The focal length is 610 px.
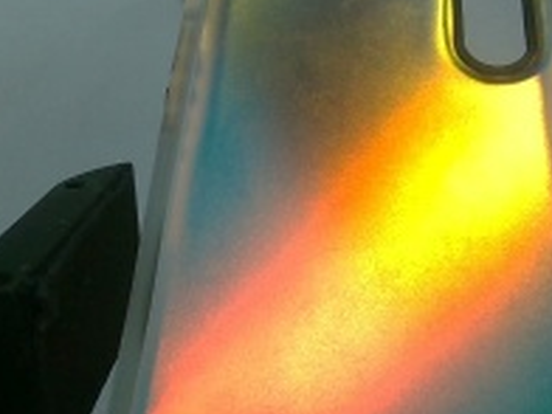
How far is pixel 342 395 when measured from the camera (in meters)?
0.079

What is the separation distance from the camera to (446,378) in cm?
7.9

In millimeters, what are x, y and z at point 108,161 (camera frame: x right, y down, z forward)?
(-52, -14, 193)

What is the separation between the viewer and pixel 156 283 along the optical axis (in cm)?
8.7

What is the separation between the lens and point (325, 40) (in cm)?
9.9

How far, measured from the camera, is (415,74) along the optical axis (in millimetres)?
94

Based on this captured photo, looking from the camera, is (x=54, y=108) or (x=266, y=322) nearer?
(x=266, y=322)

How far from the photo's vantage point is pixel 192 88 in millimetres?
98

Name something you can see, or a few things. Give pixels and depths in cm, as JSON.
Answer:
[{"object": "case", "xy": [373, 136], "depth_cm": 9.1}]

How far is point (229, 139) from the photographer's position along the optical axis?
0.094 metres

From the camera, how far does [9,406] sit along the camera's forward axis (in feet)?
0.233

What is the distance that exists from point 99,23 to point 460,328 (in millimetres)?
180

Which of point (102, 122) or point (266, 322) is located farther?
point (102, 122)

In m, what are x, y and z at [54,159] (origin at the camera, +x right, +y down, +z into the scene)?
(-0.067, -0.015, 0.190)

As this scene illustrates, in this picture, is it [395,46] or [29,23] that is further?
[29,23]

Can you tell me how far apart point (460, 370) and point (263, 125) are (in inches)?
1.79
